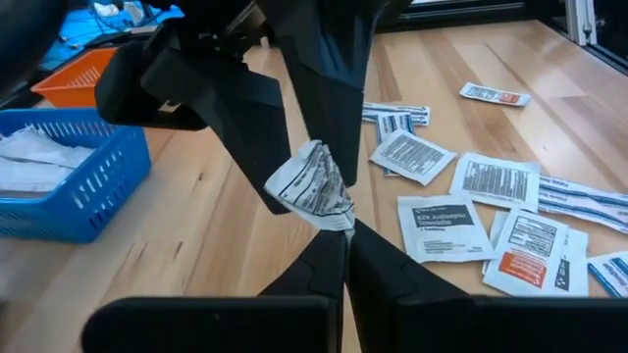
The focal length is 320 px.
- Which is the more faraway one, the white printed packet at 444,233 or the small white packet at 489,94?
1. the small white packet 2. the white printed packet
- 1
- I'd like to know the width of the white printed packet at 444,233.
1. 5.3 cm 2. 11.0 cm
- 1
